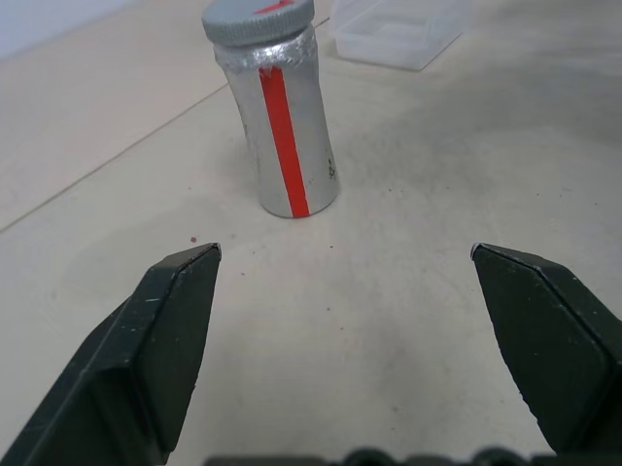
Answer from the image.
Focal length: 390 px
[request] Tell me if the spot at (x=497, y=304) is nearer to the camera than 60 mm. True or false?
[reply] False
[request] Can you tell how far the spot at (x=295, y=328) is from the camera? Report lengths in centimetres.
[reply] 17.6
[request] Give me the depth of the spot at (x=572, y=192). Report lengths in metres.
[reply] 0.210
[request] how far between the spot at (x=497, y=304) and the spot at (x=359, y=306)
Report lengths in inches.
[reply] 3.6
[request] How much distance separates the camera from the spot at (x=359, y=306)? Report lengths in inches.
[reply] 7.1
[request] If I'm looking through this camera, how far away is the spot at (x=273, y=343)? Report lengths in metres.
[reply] 0.172
